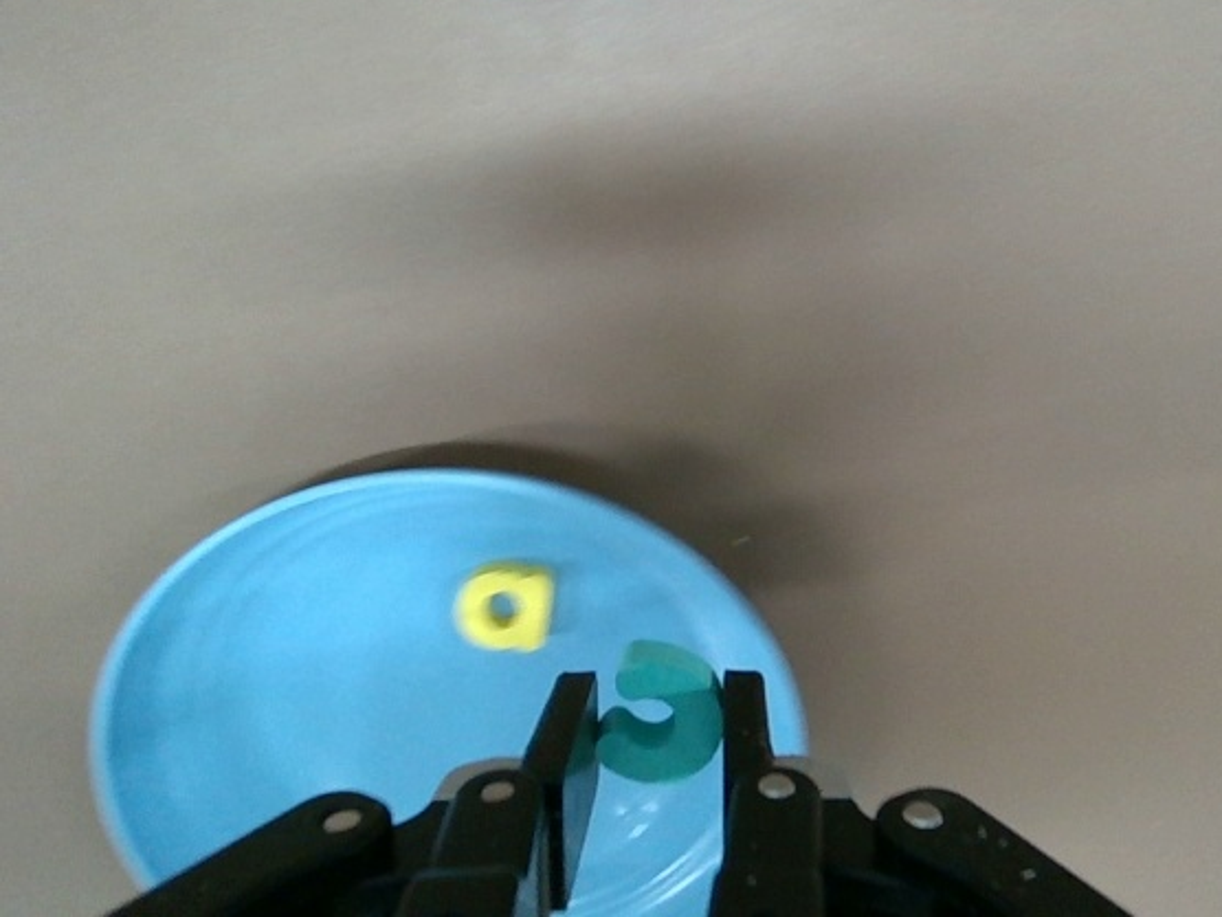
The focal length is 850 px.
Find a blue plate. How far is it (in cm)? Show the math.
Pixel: (295, 665)
Opposite edges: (93, 712), (729, 585)
Apparent span = sqrt((729 - 93)**2 + (712 - 585)**2) = 649 px
Physical span ~ 17.4 cm
Distance from the camera = focal length * physical span / apparent span = 850 * 17.4 / 649 = 22.8 cm
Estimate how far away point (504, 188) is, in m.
0.216
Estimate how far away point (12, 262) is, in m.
0.213
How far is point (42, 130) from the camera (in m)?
0.204
